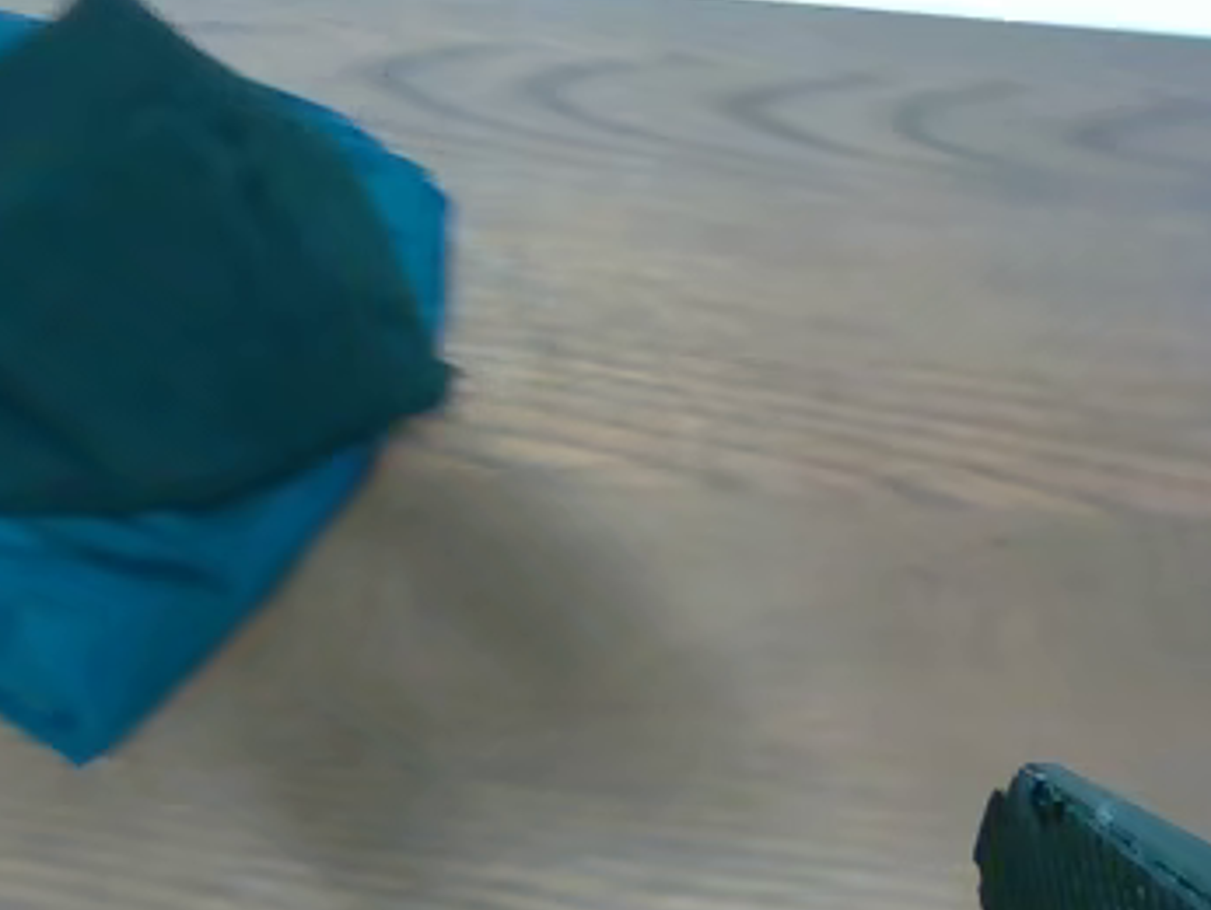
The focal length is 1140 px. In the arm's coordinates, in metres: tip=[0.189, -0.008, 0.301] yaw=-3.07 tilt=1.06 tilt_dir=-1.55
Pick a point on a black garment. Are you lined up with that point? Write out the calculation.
Black garment: pixel (113, 271)
Going straight down, the gripper lands: below the image
Error right in the image ≈ -0.106 m
Error up in the image ≈ 0.257 m
Image right, in the arm's axes = (cos(yaw), sin(yaw)) = (cos(-3.07), sin(-3.07)) = (-0.997, -0.072)
Image up, in the arm's axes = (-sin(yaw), cos(yaw)) = (0.072, -0.997)
Move = error right · image right + error up · image up = -0.106 · (-0.997, -0.072) + 0.257 · (0.072, -0.997) = (0.124, -0.249) m
Target = tip + move = (0.189, -0.008) + (0.124, -0.249) = (0.313, -0.257) m
Length of the move = √(0.124² + (-0.249)²) = 0.278 m
Lined up (within 0.02 m)? 0.278 ≥ 0.02, so no
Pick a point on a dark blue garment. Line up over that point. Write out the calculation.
Dark blue garment: pixel (8, 586)
Going straight down, the gripper lands: below the image
Error right in the image ≈ -0.125 m
Error up in the image ≈ 0.142 m
Image right, in the arm's axes = (cos(yaw), sin(yaw)) = (cos(-3.07), sin(-3.07)) = (-0.997, -0.072)
Image up, in the arm's axes = (-sin(yaw), cos(yaw)) = (0.072, -0.997)
Move = error right · image right + error up · image up = -0.125 · (-0.997, -0.072) + 0.142 · (0.072, -0.997) = (0.135, -0.133) m
Target = tip + move = (0.189, -0.008) + (0.135, -0.133) = (0.324, -0.141) m
Length of the move = √(0.135² + (-0.133)²) = 0.190 m
Lined up before the move (within 0.02 m)? 0.190 ≥ 0.02, so no
